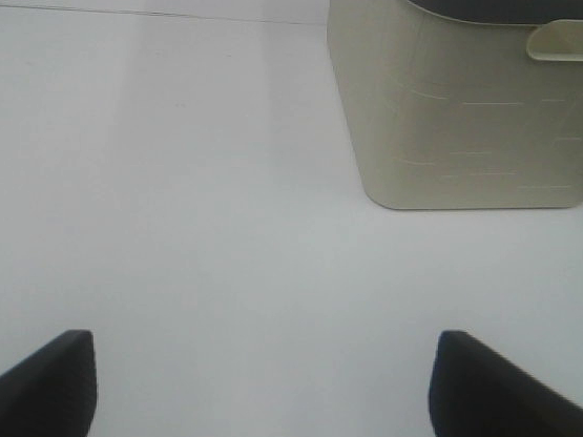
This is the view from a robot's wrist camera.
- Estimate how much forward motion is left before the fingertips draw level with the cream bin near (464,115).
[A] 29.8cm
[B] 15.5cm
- A
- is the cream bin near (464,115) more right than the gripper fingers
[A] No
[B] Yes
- B
